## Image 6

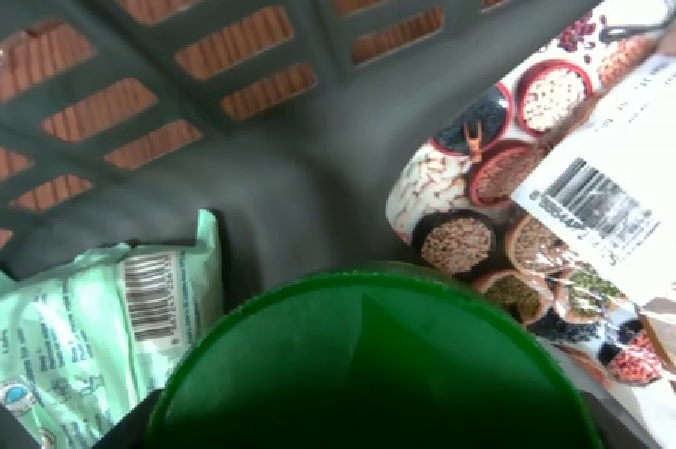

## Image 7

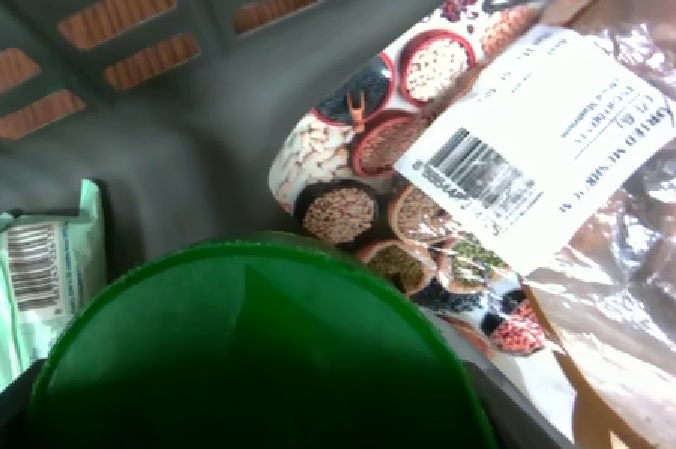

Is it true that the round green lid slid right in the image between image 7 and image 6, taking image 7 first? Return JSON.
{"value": "yes"}
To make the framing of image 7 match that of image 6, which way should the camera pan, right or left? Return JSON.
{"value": "left"}
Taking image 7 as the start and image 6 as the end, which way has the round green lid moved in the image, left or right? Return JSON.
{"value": "right"}
